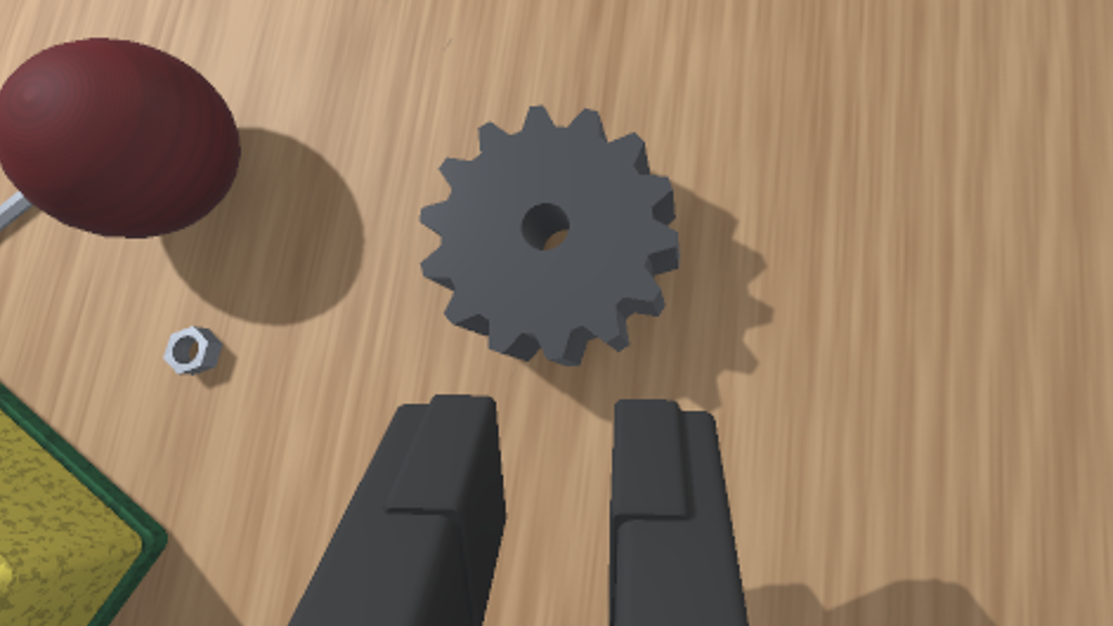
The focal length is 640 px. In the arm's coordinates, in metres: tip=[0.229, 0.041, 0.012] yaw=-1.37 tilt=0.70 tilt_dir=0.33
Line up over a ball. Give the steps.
Ball: at (114, 138)
Spot straight below the gripper: (597, 448)
Offset right in the picture ≈ -0.091 m
Offset up in the picture ≈ 0.056 m
Picture right, in the arm's axes = (cos(yaw), sin(yaw)) = (cos(-1.37), sin(-1.37)) = (0.199, -0.980)
Picture up, in the arm's axes = (-sin(yaw), cos(yaw)) = (0.980, 0.199)
Move = offset right × picture right + offset up × picture up = -0.091 × (0.199, -0.980) + 0.056 × (0.980, 0.199) = (0.037, 0.100) m
New position = tip + move = (0.229, 0.041) + (0.037, 0.100) = (0.266, 0.141) m
Distance to move = √(0.037² + 0.100²) = 0.107 m
Lined up before the move (within 0.02 m)? 0.107 ≥ 0.02, so no
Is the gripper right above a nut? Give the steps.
Nut: at (183, 348)
Spot straight below the gripper: (597, 448)
Offset right in the picture ≈ -0.098 m
Offset up in the picture ≈ 0.019 m
Picture right, in the arm's axes = (cos(yaw), sin(yaw)) = (cos(-1.37), sin(-1.37)) = (0.199, -0.980)
Picture up, in the arm's axes = (-sin(yaw), cos(yaw)) = (0.980, 0.199)
Move = offset right × picture right + offset up × picture up = -0.098 × (0.199, -0.980) + 0.019 × (0.980, 0.199) = (-0.001, 0.100) m
New position = tip + move = (0.229, 0.041) + (-0.001, 0.100) = (0.228, 0.141) m
Distance to move = √((-0.001)² + 0.100²) = 0.100 m
Lined up (within 0.02 m)? 0.100 ≥ 0.02, so no
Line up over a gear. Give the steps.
Gear: at (530, 209)
Spot straight below the gripper: (597, 448)
Offset right in the picture ≈ -0.012 m
Offset up in the picture ≈ 0.046 m
Picture right, in the arm's axes = (cos(yaw), sin(yaw)) = (cos(-1.37), sin(-1.37)) = (0.199, -0.980)
Picture up, in the arm's axes = (-sin(yaw), cos(yaw)) = (0.980, 0.199)
Move = offset right × picture right + offset up × picture up = -0.012 × (0.199, -0.980) + 0.046 × (0.980, 0.199) = (0.043, 0.021) m
New position = tip + move = (0.229, 0.041) + (0.043, 0.021) = (0.272, 0.062) m
Distance to move = √(0.043² + 0.021²) = 0.048 m
Lined up before the move (within 0.02 m)? 0.048 ≥ 0.02, so no
